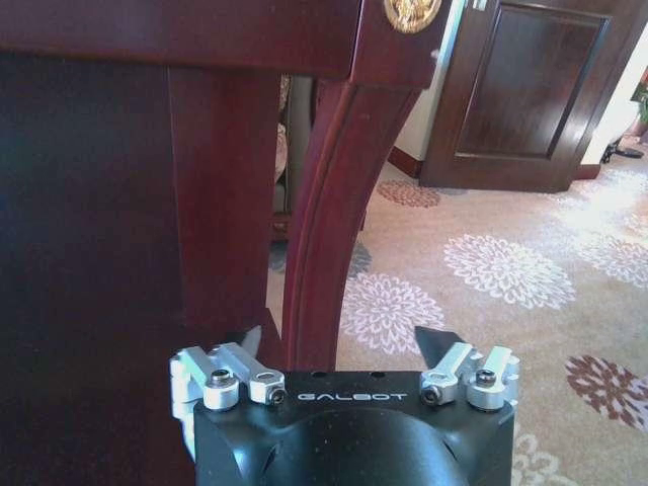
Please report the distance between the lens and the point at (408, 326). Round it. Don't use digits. One hundred six centimetres.
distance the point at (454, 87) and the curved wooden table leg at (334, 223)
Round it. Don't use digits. One hundred sixty-one centimetres.
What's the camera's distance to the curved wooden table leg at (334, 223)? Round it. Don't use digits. Forty-one centimetres.
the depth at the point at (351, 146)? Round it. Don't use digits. Thirty-four centimetres.
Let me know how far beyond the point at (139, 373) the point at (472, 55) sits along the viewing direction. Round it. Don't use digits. Ninety-five centimetres.
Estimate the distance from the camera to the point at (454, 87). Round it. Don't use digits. One hundred seventy-four centimetres.
